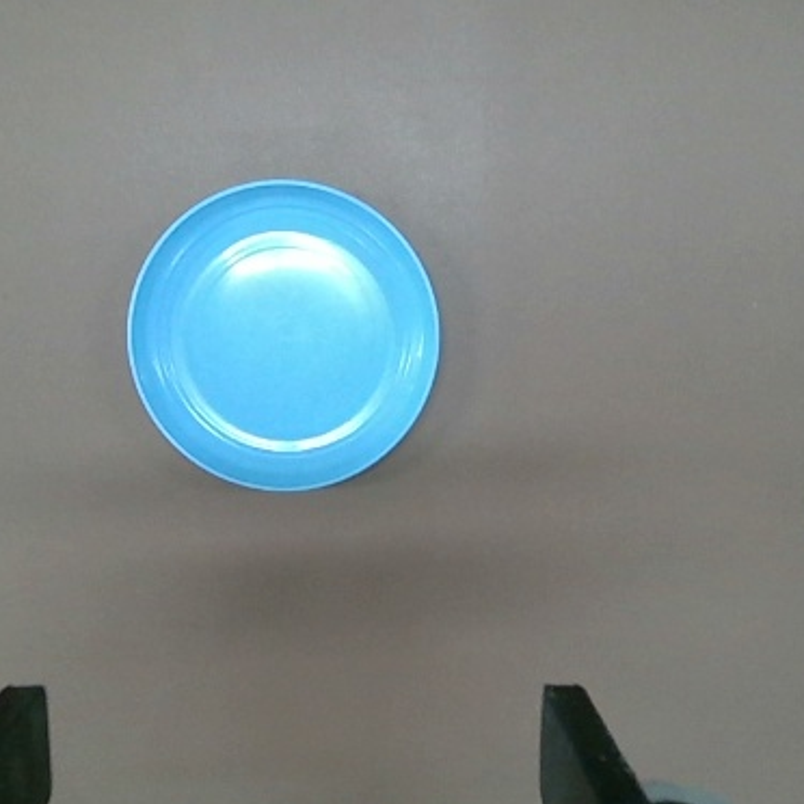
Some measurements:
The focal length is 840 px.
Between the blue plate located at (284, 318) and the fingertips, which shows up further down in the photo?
the fingertips
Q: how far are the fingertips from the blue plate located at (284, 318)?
39.8 centimeters
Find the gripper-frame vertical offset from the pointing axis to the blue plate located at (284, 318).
7.3 centimeters up
